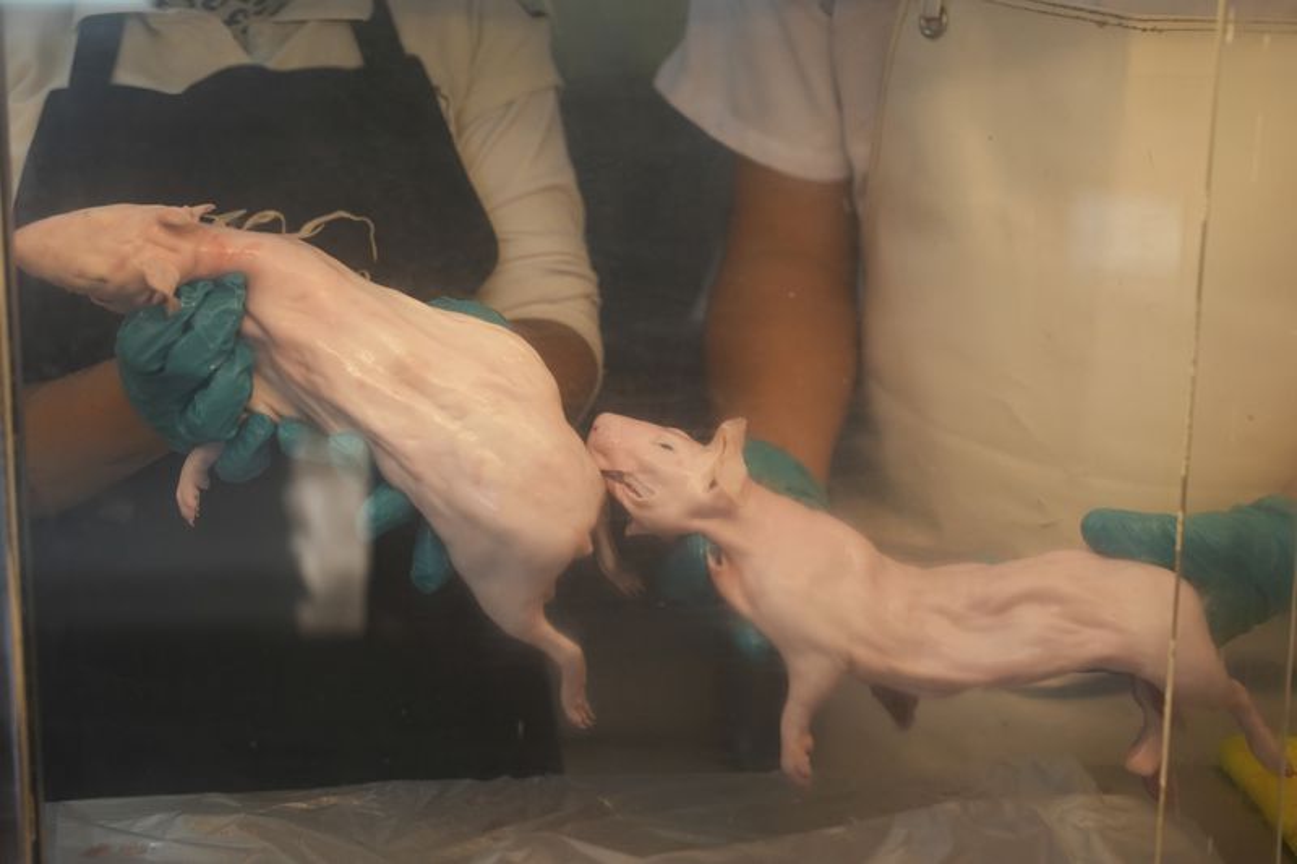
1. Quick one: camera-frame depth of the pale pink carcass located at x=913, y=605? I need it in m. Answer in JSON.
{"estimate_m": 1.46}
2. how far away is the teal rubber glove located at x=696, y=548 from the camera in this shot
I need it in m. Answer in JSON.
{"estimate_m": 1.45}
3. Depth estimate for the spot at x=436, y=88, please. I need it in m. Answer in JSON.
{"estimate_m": 1.42}
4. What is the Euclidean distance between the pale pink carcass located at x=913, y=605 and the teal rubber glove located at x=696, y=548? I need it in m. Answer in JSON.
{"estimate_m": 0.14}
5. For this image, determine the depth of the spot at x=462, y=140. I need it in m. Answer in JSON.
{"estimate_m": 1.43}
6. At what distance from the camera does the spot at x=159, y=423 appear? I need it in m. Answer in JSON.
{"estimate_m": 1.43}
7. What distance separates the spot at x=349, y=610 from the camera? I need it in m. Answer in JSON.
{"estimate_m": 1.46}
